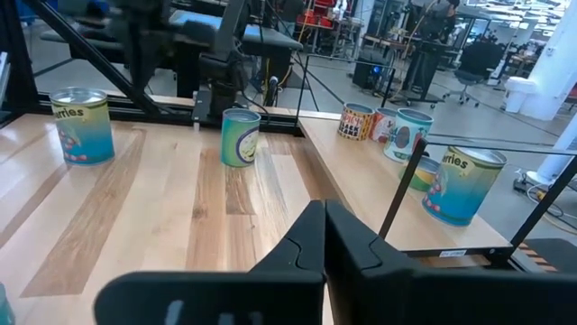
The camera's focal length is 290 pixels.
In terms of distance to the camera, which is greater: the shelf at [379, 195] or the point at [193, 103]?
Comparing the shelf at [379, 195] with the point at [193, 103], the object at greater depth is the point at [193, 103].
Compute the depth of the point at [242, 80] in camera coordinates.
The point at [242, 80] has a depth from the camera of 0.596 meters.
I want the one farther from the camera, the point at [177, 258] or the point at [238, 214].
Of the point at [177, 258] and the point at [238, 214], the camera is farther from the point at [238, 214].
What is the distance between the camera and the point at [471, 53]?
Relative to the camera, the point at [471, 53] sits at a depth of 4.486 meters.
distance from camera to the point at [449, 191]?
Measured from the camera, the point at [449, 191] is 0.379 meters away.
